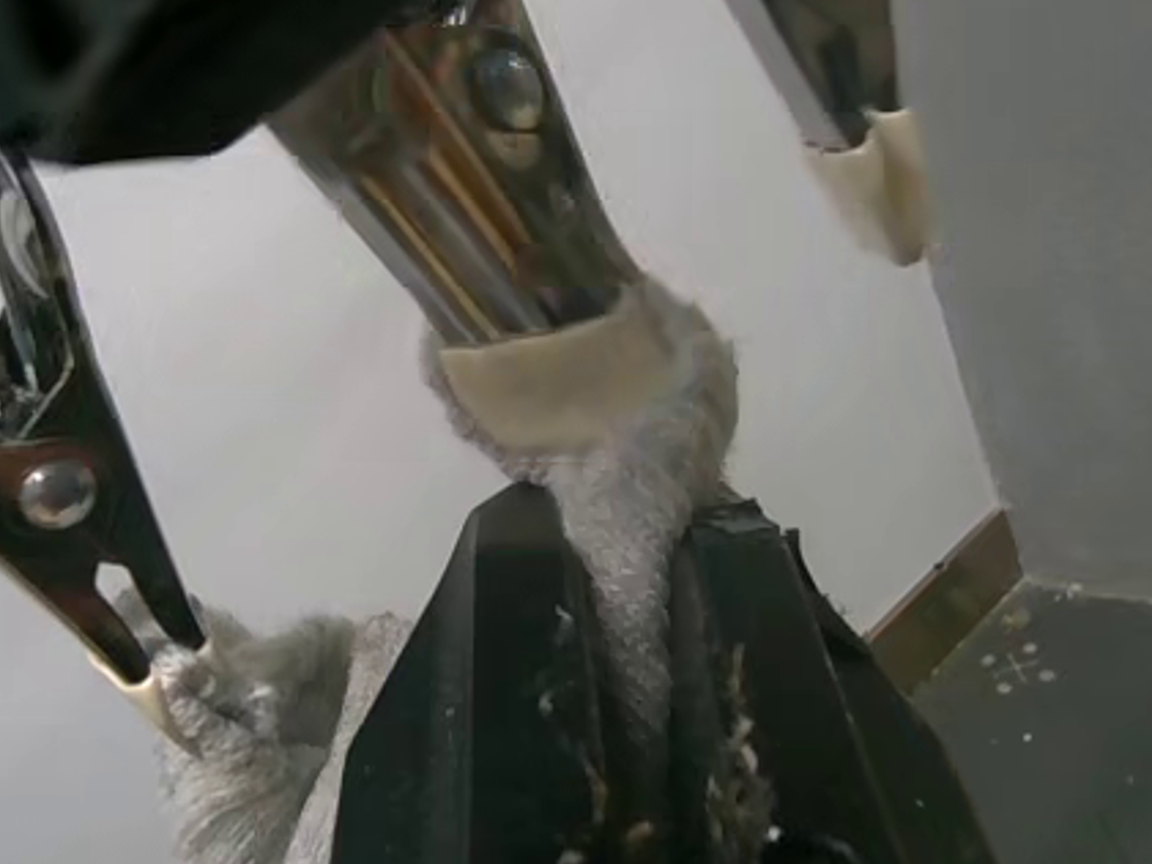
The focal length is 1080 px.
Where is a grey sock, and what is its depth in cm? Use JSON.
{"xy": [669, 422], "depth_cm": 9.1}
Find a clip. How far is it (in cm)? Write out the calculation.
Pixel: (466, 146)
Endpoints: (383, 261), (566, 113)
Span in the image = sqrt((566 - 383)^2 + (261 - 113)^2) = 235 px
Actual span: about 2.0 cm
Depth = focal length * actual span / span in the image = 1080 * 2.0 / 235 = 9.2 cm
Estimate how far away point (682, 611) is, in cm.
7.6
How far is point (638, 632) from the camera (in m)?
0.077
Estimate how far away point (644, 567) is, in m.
0.080
